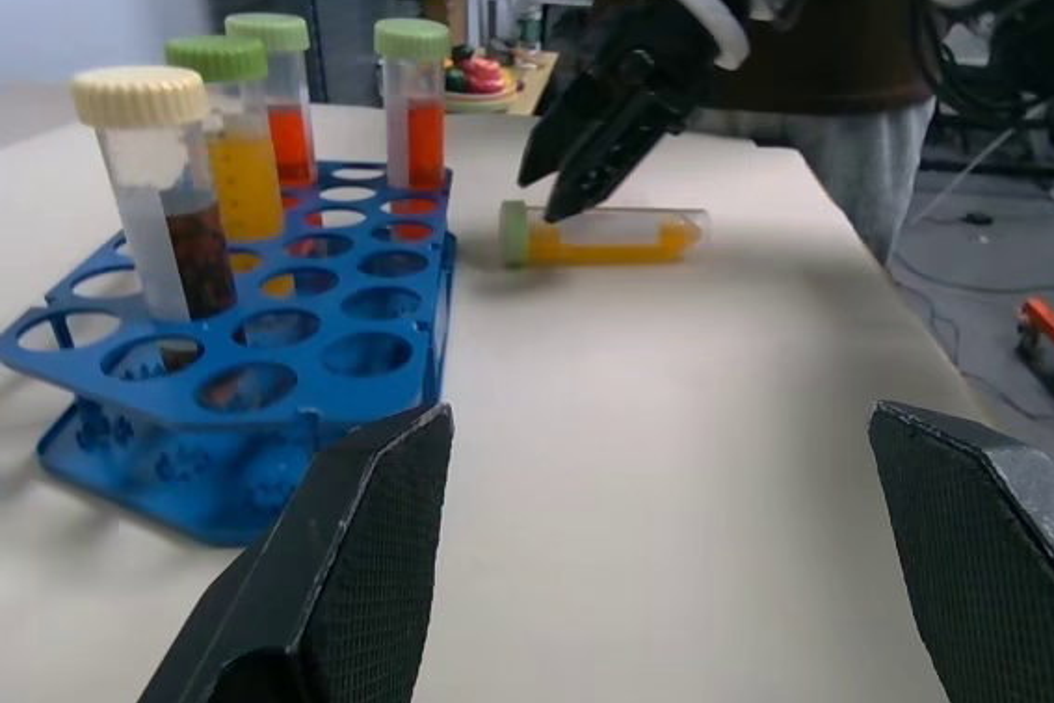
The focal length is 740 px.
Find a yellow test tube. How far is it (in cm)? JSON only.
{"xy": [605, 237], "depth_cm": 40.4}
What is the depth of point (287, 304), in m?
0.253
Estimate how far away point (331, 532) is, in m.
0.066
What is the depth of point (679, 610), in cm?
20.7
